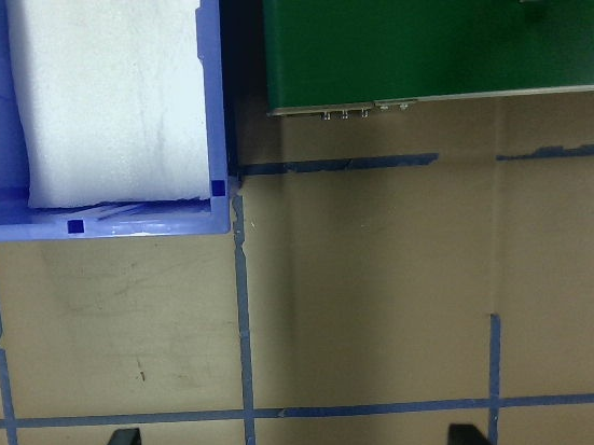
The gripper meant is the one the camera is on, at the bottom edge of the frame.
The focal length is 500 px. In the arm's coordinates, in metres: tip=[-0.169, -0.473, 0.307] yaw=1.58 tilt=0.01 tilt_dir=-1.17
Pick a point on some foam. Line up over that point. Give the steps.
Foam: at (109, 72)
Going straight down, the gripper lands at: (271, 281)
Error right in the picture ≈ -0.132 m
Error up in the picture ≈ 0.185 m
Picture right, in the arm's axes = (cos(yaw), sin(yaw)) = (cos(1.58), sin(1.58)) = (-0.009, 1.000)
Picture up, in the arm's axes = (-sin(yaw), cos(yaw)) = (-1.000, -0.009)
Move = error right × picture right + error up × picture up = -0.132 × (-0.009, 1.000) + 0.185 × (-1.000, -0.009) = (-0.184, -0.134) m
Target = tip + move = (-0.169, -0.473) + (-0.184, -0.134) = (-0.353, -0.607) m
Distance to move = √((-0.184)² + (-0.134)²) = 0.228 m
Lined up before the move (within 0.02 m)? 0.228 ≥ 0.02, so no
